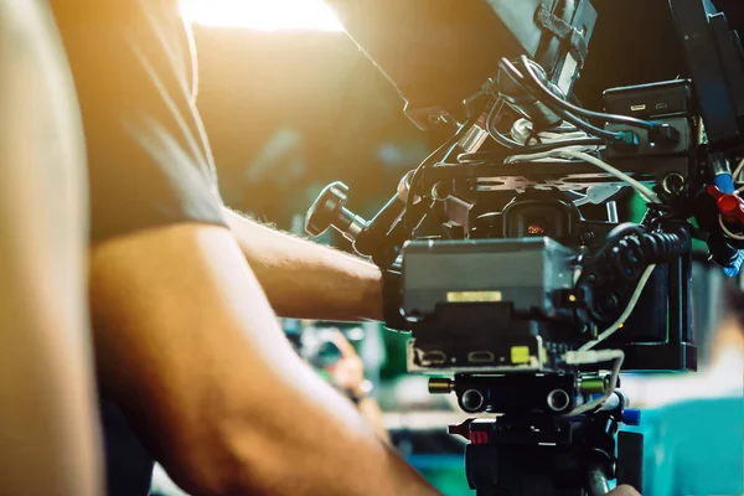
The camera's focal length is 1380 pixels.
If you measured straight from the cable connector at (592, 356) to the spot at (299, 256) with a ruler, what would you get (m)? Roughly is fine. My estimate is 0.38 metres.
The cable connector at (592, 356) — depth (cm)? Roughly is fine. It's 98 centimetres away.
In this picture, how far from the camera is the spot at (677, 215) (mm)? About 1046 millimetres from the camera.
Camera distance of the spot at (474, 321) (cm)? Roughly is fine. Around 93 centimetres.
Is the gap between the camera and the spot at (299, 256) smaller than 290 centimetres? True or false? True
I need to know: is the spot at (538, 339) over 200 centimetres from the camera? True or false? False
